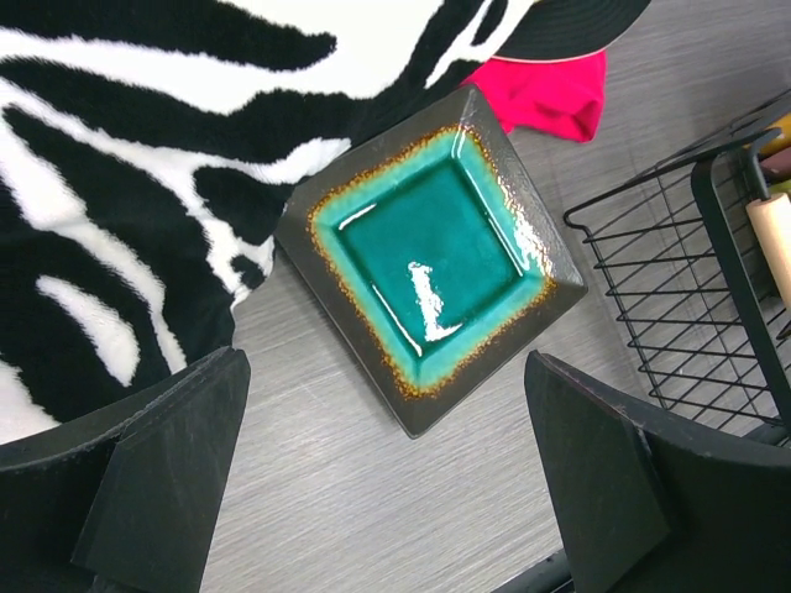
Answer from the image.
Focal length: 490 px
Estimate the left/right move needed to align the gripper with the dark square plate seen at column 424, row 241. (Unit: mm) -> right: 27 millimeters
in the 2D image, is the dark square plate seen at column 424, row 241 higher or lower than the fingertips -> higher
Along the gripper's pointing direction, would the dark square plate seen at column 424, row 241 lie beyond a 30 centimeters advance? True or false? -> false
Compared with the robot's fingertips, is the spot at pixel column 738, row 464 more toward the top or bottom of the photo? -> bottom
